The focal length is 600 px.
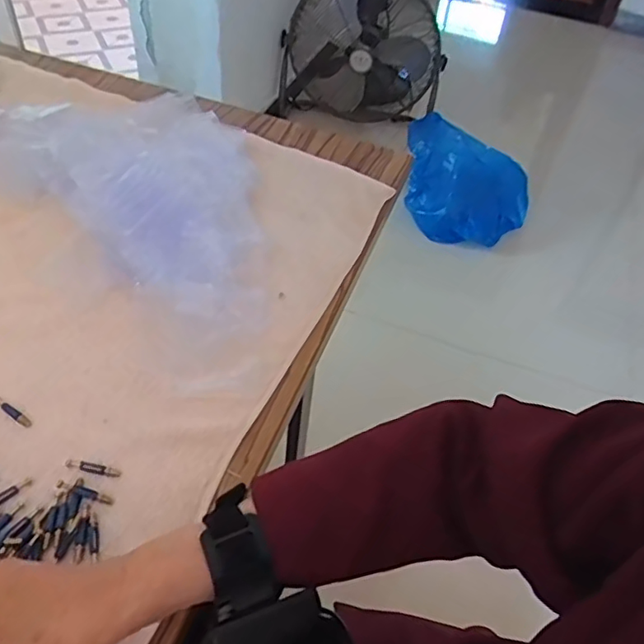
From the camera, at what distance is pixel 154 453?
45.6 centimetres

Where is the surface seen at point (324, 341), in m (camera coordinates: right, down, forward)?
(0.003, 0.018, 0.557)

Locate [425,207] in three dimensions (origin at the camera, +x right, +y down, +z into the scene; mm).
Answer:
(299, -330, 1743)

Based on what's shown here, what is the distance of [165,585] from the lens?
32.2 centimetres

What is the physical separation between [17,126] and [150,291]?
298mm

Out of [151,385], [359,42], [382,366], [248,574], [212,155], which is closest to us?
[248,574]

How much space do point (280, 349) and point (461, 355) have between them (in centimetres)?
112.5

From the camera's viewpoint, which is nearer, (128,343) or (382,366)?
(128,343)

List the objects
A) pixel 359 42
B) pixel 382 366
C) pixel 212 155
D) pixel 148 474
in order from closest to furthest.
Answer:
pixel 148 474, pixel 212 155, pixel 382 366, pixel 359 42

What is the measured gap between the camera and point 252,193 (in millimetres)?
635

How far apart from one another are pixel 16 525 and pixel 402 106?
198.7 centimetres

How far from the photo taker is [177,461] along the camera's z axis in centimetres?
45.1

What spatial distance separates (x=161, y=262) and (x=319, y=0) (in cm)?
159.1

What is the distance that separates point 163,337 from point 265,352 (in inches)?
3.49

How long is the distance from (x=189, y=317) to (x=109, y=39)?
2384 millimetres

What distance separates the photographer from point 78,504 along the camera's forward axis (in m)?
0.421

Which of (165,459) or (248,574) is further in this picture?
(165,459)

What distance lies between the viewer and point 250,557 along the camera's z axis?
0.344 meters

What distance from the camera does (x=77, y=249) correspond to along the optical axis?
58.2cm

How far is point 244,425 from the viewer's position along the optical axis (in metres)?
0.479

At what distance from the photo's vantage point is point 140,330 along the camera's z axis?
1.719 feet

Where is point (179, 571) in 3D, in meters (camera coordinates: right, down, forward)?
(-0.077, 0.135, 0.325)

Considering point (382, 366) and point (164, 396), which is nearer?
point (164, 396)
